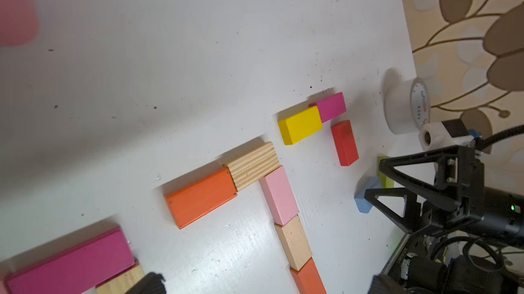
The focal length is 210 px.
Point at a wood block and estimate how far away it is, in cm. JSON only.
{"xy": [196, 200], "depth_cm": 19.1}
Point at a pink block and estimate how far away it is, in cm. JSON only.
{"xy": [46, 285], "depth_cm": 13.7}
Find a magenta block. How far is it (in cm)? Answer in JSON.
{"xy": [332, 107], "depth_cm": 30.1}
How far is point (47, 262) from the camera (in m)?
0.14
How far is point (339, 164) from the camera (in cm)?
33.0
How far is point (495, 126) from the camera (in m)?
0.48
